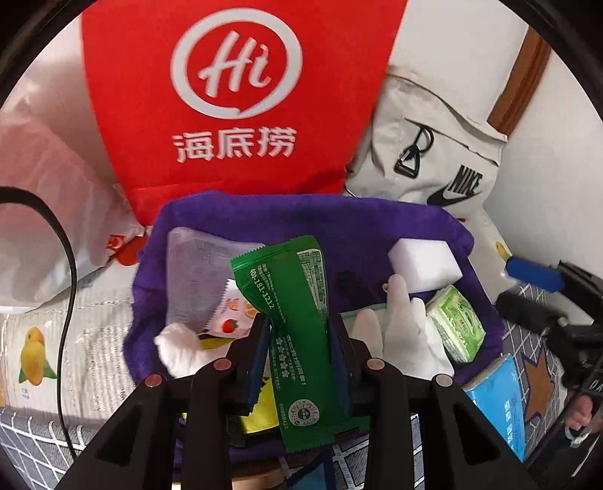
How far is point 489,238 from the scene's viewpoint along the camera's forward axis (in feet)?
1.11

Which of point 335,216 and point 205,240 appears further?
point 335,216

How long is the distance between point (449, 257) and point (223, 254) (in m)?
0.24

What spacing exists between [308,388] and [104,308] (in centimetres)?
19.4

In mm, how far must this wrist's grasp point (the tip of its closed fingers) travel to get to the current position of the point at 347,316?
60

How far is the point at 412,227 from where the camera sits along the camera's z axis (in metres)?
0.25

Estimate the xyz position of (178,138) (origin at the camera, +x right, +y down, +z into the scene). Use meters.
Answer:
(-0.090, -0.093, 0.140)

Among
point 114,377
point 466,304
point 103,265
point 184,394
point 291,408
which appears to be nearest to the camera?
point 184,394

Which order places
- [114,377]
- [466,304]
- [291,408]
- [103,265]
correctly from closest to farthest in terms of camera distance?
[291,408] < [114,377] < [103,265] < [466,304]

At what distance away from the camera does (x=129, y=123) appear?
11.3 centimetres

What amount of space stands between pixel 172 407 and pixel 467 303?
0.26 meters

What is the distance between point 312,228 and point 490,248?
35.6 centimetres

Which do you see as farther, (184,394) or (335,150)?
(335,150)

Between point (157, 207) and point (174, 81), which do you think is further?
point (157, 207)

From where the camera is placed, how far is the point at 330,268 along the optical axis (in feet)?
0.71

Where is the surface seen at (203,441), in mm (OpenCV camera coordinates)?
(-24, 47, 43)

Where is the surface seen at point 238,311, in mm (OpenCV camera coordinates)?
(-43, 36, 163)

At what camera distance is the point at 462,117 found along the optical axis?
0.638 ft

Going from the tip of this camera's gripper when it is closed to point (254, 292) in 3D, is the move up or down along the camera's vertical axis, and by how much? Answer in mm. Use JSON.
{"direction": "up", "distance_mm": 18}

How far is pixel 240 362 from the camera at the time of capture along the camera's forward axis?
80 millimetres

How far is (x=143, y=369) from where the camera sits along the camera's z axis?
110 mm

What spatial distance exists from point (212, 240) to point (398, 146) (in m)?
0.22

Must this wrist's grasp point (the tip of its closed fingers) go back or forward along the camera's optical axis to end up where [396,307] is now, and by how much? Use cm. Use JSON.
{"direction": "forward", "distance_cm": 4.0}

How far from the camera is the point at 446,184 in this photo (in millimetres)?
238

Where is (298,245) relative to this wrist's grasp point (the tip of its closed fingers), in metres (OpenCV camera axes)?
(0.001, -0.044, 0.004)

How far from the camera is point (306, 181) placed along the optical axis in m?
0.21

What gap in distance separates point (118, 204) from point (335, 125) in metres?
0.23
